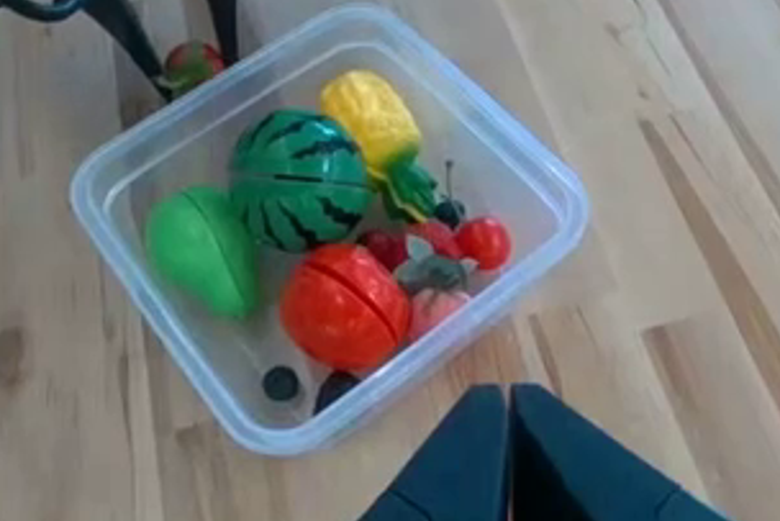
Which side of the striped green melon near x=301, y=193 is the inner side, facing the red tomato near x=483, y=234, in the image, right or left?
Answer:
Right.
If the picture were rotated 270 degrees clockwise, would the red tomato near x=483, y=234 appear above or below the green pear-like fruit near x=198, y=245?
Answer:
Above.
